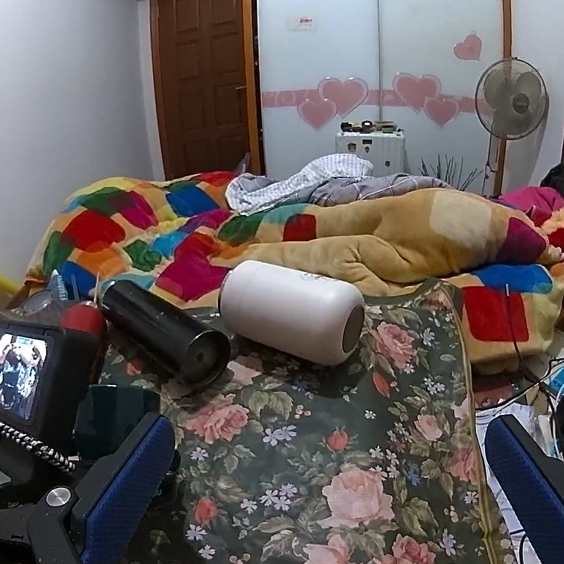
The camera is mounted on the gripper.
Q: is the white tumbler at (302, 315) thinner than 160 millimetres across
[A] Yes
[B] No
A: A
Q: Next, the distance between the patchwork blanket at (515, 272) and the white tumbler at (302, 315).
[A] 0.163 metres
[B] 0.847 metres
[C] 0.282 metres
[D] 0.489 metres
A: D
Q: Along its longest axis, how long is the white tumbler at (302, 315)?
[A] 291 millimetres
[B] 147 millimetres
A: B
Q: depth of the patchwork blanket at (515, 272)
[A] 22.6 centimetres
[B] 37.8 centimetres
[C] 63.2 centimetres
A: C
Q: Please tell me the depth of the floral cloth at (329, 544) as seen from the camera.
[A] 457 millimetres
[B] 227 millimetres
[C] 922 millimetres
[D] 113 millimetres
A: B
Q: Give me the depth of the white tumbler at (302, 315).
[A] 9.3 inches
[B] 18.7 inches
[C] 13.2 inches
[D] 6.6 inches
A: C
